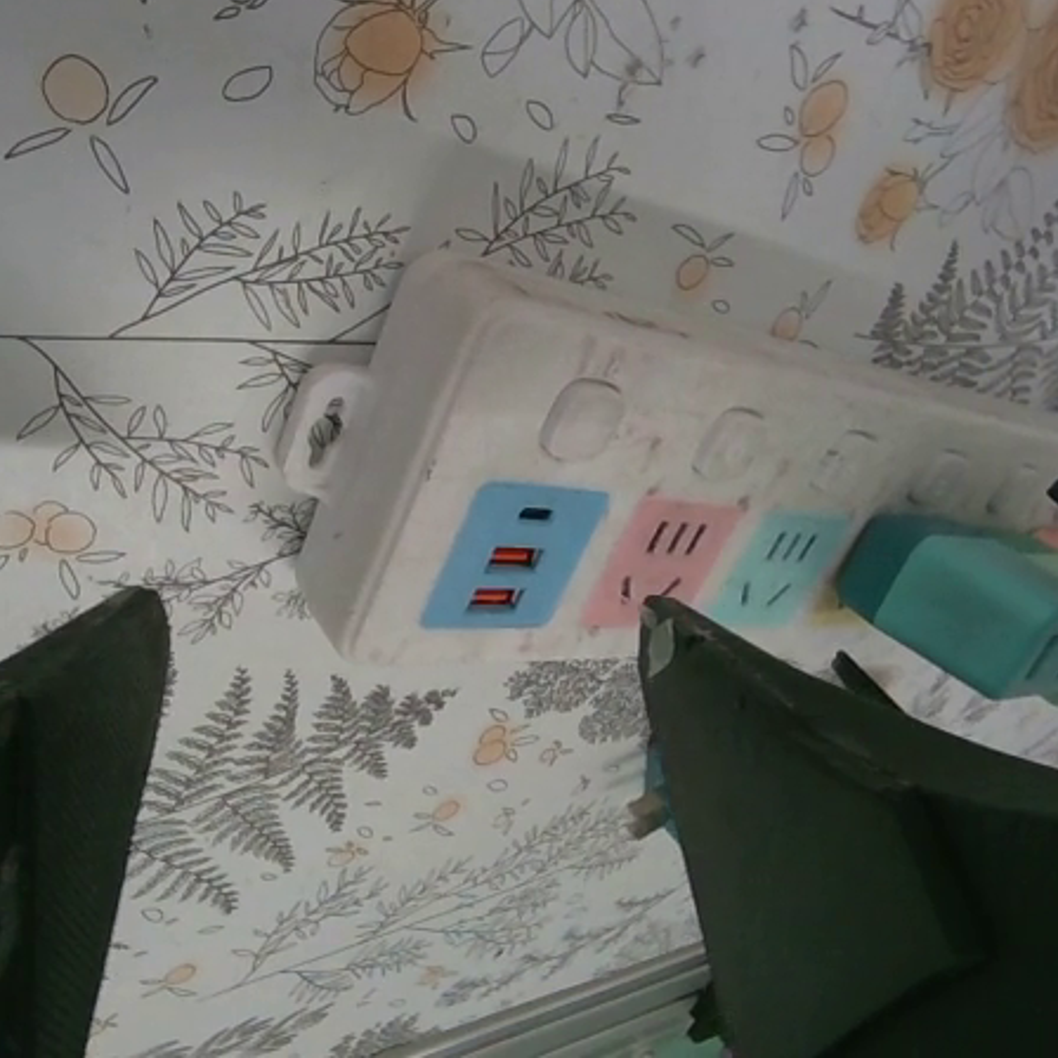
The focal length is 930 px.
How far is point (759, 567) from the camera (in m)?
0.224
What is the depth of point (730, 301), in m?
0.214
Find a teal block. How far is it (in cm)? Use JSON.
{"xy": [971, 603], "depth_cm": 21.0}
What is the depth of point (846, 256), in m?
0.223
